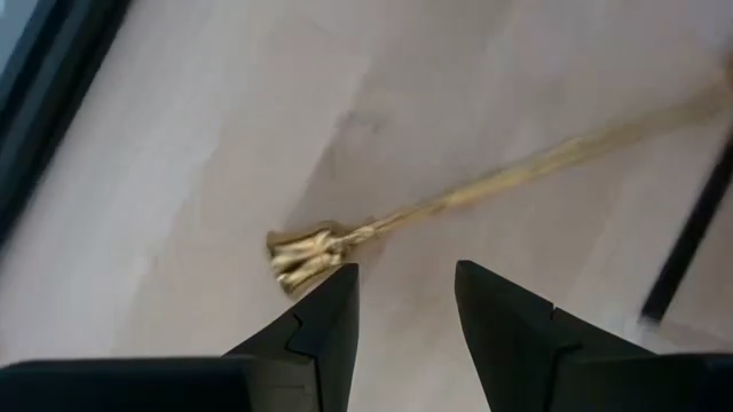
camera-to-candlestick at (459, 200) distance = 185 millimeters.
left or right from the jaws to the candlestick at (459, 200) = Right.
